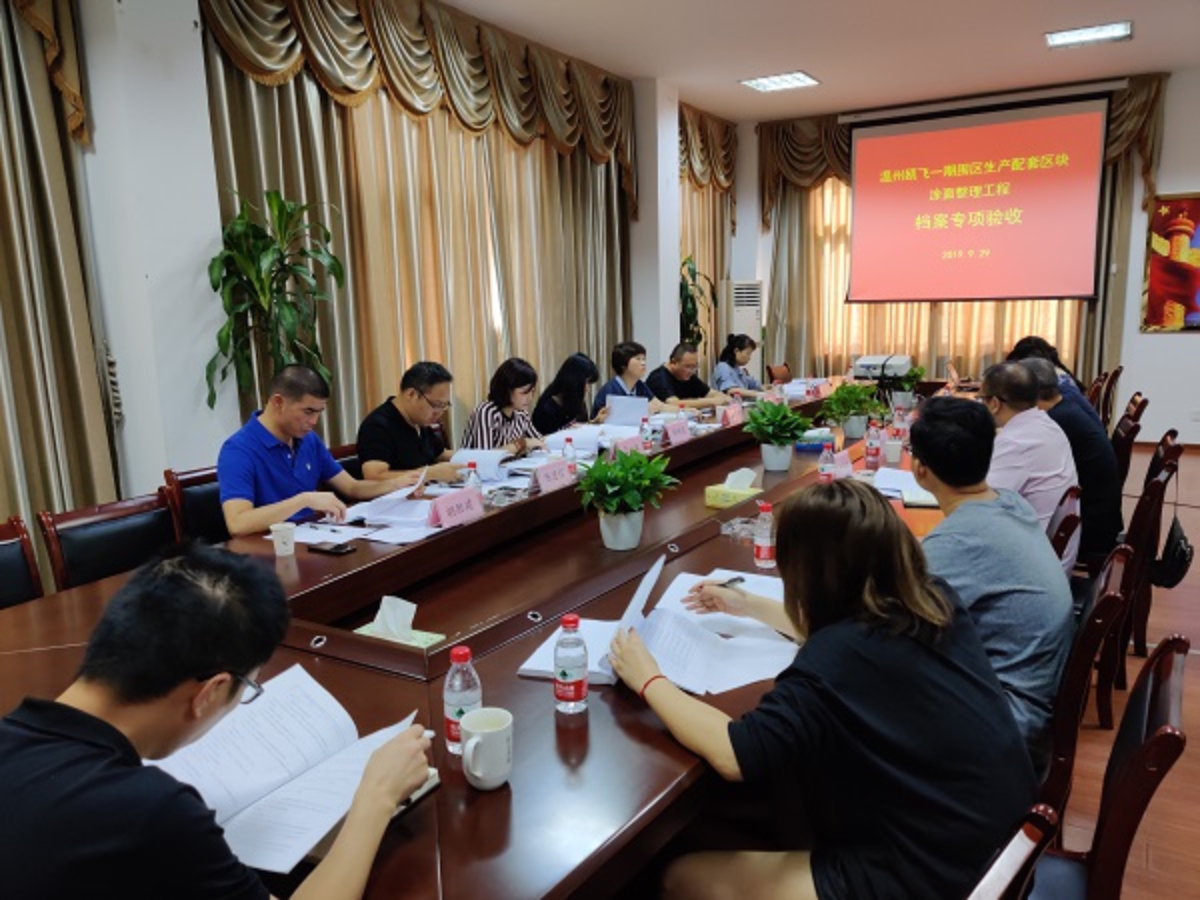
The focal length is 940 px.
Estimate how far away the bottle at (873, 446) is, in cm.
398.9
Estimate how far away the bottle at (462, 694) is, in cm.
161.8
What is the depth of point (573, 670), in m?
1.740
